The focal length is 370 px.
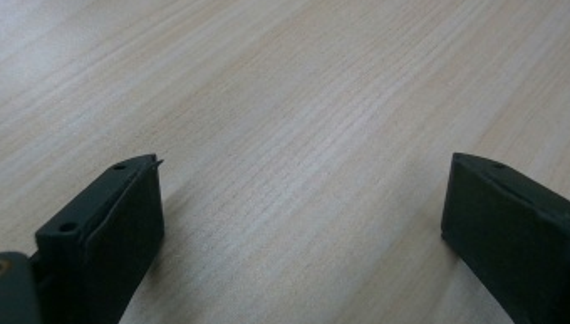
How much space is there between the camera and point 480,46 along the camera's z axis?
139mm

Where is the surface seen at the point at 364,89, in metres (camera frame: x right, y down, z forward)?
(0.028, -0.025, 0.128)

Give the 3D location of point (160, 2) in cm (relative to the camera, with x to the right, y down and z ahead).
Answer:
(-5.1, -6.5, 14.5)

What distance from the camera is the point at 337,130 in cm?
12.0

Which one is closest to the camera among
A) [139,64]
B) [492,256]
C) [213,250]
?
[492,256]

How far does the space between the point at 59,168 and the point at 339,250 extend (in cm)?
8.8

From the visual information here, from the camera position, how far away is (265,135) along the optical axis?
0.118m

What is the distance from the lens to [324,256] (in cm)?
10.2

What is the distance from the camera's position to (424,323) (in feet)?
0.313

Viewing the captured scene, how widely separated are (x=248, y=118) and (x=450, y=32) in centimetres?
8.7

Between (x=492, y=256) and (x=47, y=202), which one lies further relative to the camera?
(x=47, y=202)

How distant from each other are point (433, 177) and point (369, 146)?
0.070 feet

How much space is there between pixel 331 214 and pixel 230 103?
5.0 cm

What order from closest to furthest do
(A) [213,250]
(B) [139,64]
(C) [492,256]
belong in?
(C) [492,256]
(A) [213,250]
(B) [139,64]

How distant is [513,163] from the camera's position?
117mm

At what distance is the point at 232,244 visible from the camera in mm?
102

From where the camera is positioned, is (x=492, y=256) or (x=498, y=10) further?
(x=498, y=10)

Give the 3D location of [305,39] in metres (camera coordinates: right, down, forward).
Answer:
(0.008, -0.047, 0.138)

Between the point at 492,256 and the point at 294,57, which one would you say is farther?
the point at 294,57

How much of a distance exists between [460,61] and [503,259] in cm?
8.5

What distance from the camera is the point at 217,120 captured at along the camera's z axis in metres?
0.120

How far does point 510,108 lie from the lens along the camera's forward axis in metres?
0.127

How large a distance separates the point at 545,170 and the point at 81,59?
0.534ft
